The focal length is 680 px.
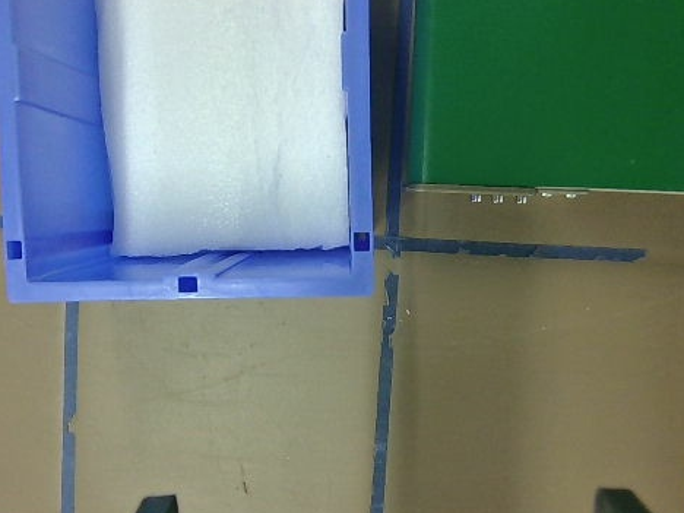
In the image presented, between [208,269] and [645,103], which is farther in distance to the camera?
[645,103]

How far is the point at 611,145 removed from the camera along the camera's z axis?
1.384 ft

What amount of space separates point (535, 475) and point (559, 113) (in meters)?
0.27

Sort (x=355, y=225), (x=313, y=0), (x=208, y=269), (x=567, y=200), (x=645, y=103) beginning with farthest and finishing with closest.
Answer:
(x=567, y=200)
(x=313, y=0)
(x=645, y=103)
(x=208, y=269)
(x=355, y=225)

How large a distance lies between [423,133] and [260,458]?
27.4 cm

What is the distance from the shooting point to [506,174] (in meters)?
0.42

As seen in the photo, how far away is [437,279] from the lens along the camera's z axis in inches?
19.88

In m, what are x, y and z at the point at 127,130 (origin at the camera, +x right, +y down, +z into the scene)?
(-0.147, -0.087, 0.465)

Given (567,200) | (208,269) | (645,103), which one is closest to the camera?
(208,269)

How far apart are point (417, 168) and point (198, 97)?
0.16 m

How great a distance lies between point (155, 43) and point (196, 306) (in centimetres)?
19.0

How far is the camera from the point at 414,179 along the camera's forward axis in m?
0.43

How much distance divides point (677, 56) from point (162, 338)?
1.307ft

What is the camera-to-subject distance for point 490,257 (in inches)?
19.81

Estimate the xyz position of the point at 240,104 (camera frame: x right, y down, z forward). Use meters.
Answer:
(-0.069, -0.104, 0.464)

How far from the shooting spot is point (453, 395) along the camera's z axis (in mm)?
512

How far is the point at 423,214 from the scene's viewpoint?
501 millimetres

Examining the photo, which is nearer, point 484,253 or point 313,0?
point 313,0

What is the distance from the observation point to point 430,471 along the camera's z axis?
1.694 ft

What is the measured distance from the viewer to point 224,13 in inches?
18.08

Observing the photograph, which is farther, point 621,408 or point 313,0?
point 621,408

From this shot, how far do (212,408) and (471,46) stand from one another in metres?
0.32

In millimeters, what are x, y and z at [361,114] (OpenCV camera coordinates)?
(10, -75, 360)
